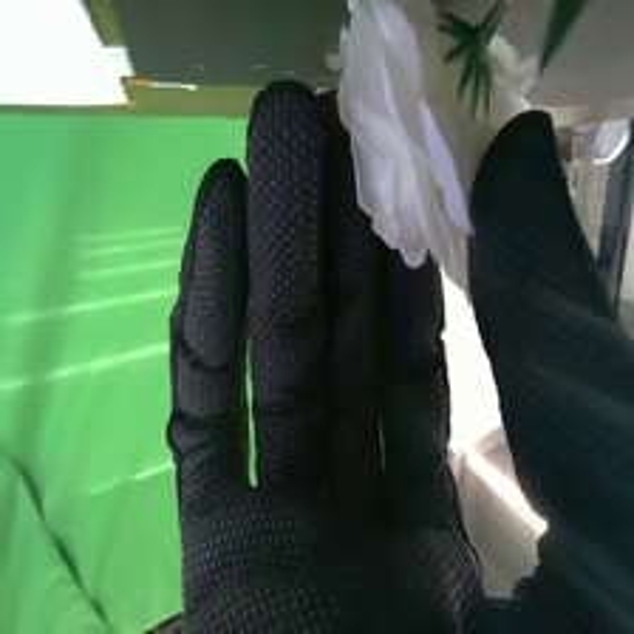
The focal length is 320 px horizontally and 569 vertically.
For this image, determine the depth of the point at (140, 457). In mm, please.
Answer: About 1069 mm.
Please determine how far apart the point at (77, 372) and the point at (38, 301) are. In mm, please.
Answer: About 149 mm.
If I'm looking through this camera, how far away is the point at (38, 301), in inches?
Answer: About 35.7 in.
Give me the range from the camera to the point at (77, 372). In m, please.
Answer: About 0.954 m.
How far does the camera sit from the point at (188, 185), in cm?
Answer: About 103.1 cm.
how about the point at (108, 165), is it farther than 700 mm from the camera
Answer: Yes.
